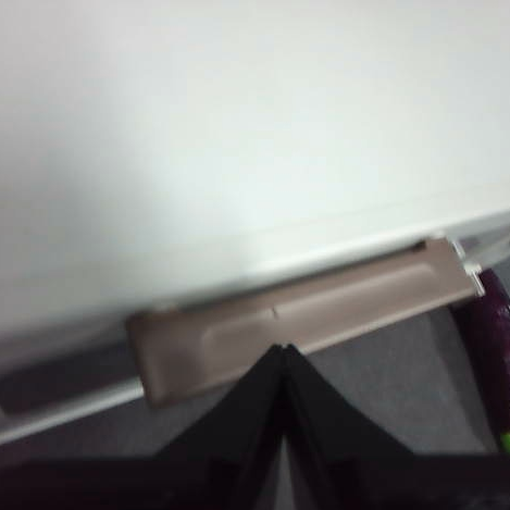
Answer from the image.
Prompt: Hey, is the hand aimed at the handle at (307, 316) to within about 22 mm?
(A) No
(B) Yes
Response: B

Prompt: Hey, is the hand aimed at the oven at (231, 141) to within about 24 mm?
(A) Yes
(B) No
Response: B

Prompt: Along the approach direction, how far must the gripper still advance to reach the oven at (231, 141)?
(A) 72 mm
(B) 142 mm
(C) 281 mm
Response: A

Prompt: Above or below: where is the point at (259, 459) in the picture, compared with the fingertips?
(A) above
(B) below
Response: B

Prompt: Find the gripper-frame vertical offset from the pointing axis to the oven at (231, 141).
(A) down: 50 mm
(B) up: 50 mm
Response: B

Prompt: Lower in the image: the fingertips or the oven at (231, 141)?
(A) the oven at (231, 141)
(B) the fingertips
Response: B

